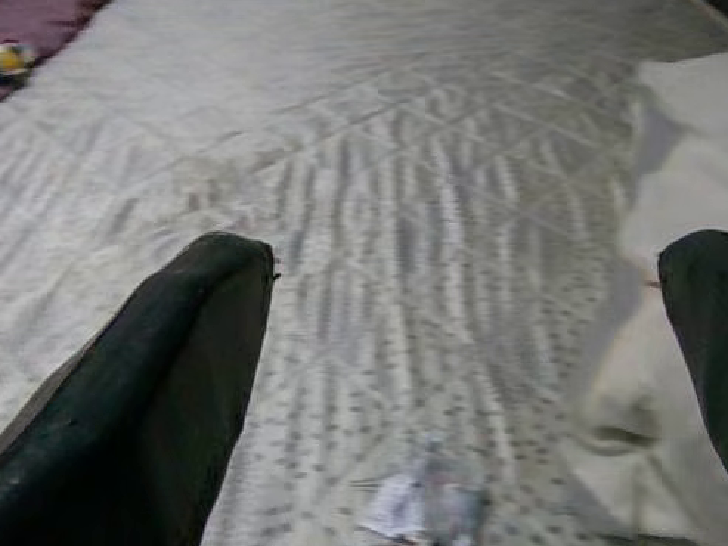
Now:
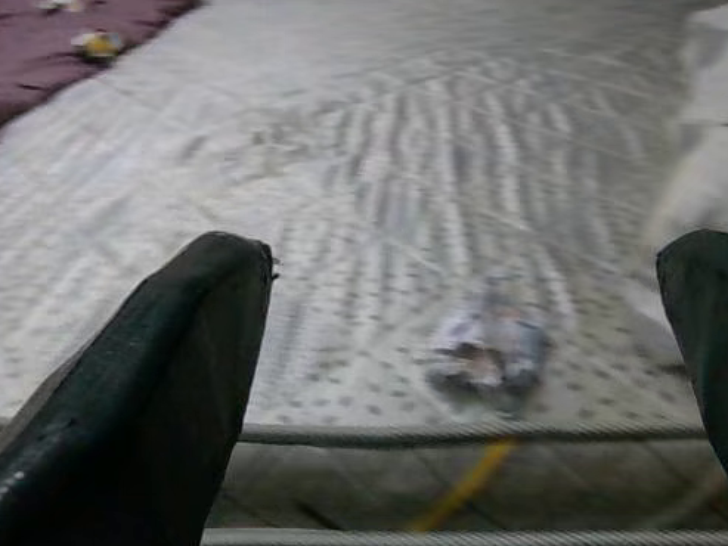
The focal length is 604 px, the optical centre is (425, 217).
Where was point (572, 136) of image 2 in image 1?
[518, 205]
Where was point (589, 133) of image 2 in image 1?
[535, 201]
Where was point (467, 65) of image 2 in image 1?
[413, 95]
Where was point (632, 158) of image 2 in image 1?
[576, 238]
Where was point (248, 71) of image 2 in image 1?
[180, 99]
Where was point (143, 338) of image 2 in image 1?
on the gripper
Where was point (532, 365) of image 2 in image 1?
[471, 543]
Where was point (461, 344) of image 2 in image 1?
[402, 536]
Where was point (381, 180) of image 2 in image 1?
[324, 271]
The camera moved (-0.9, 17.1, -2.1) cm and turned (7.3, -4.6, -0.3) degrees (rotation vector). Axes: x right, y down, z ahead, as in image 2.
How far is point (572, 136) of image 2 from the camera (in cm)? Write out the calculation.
Same point in image 1: (518, 205)
Lens distortion: small
With the camera's turn undone = (518, 205) rotated by (-7.3, 4.6, 0.3) degrees = (569, 283)
Shift in y = 283 - 136 = 147 px
Pixels from centre = 283 - 217 = 66 px
Depth = (focal length * move down - pixels from centre * move ahead) / shift = (604 * 17.1 - 66 * (-2.1)) / 147 = (10328.4 - (-138.6)) / 147 = 10467 / 147 = 71.2 cm
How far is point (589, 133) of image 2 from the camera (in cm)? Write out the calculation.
Same point in image 1: (535, 201)
Lens distortion: small
With the camera's turn undone = (535, 201) rotated by (-7.3, 4.6, 0.3) degrees = (587, 279)
Shift in y = 279 - 133 = 146 px
Pixels from centre = 279 - 217 = 62 px
Depth = (focal length * move down - pixels from centre * move ahead) / shift = (604 * 17.1 - 62 * (-2.1)) / 146 = (10328.4 - (-130.2)) / 146 = 10458.6 / 146 = 71.6 cm
